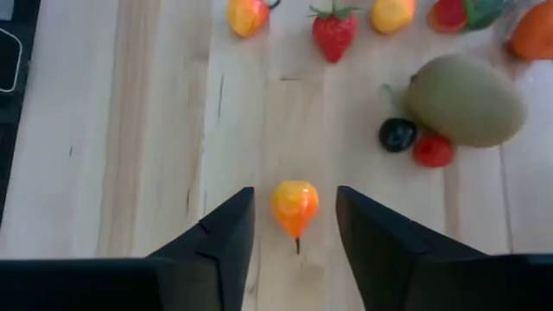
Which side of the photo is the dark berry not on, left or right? left
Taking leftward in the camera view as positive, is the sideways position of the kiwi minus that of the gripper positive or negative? negative
